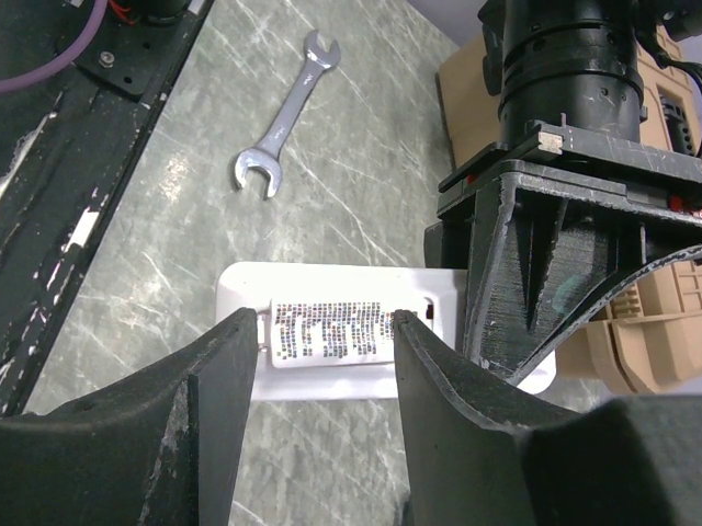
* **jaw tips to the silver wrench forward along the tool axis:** 28.4 cm
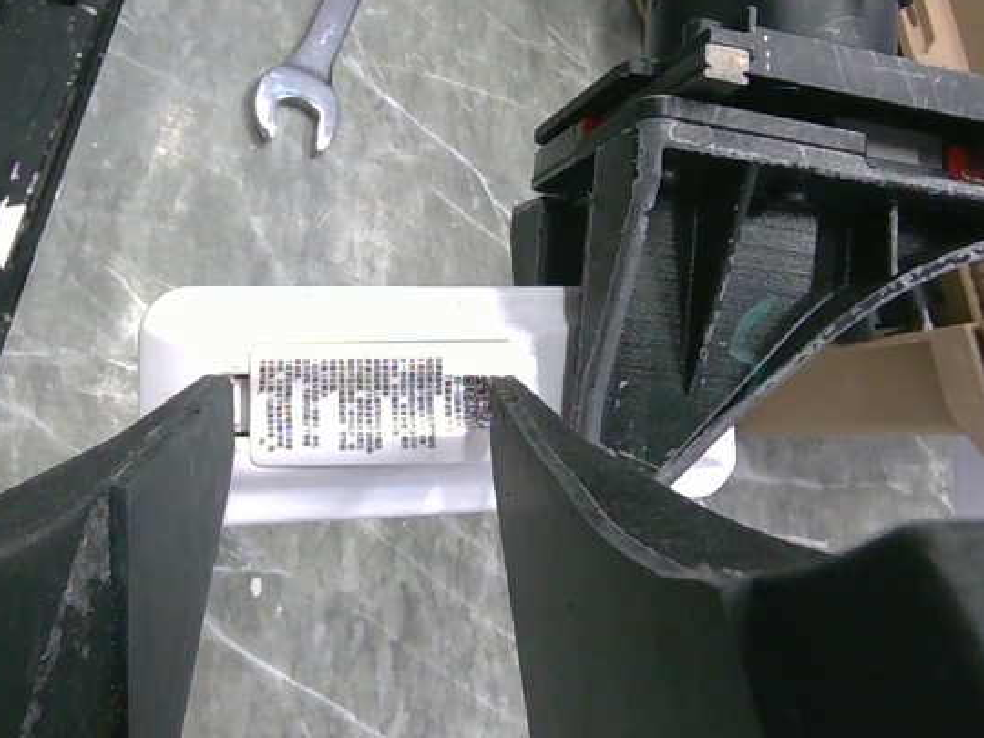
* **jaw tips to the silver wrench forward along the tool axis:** 27.6 cm
